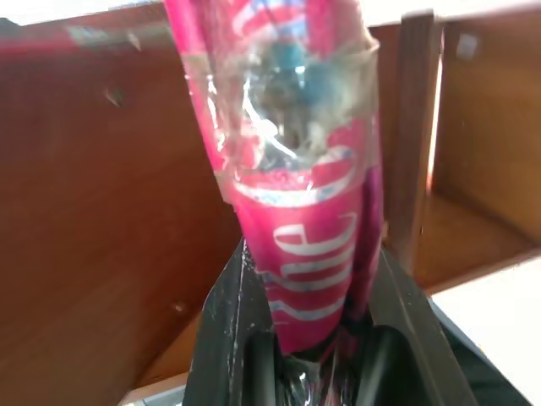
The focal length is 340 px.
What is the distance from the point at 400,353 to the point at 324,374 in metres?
0.016

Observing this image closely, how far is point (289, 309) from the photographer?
61 millimetres

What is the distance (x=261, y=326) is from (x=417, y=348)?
0.028 metres

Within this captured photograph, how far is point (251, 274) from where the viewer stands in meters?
0.072

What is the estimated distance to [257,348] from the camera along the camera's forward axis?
6.0cm

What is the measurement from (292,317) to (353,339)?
0.58 inches

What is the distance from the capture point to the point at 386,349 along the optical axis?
6.2 cm

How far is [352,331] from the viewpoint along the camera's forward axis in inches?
2.58

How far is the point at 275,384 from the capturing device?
0.062 metres

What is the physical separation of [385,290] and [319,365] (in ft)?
0.065

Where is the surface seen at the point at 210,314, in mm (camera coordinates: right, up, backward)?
(-12, -21, -65)

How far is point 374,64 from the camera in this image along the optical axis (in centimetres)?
6.1

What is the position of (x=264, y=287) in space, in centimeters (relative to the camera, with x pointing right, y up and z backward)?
(-0.1, -1.7, -6.8)

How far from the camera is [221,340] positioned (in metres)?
0.060

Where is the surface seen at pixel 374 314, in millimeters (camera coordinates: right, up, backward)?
(20, -21, -62)

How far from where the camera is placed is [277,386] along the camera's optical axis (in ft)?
0.208
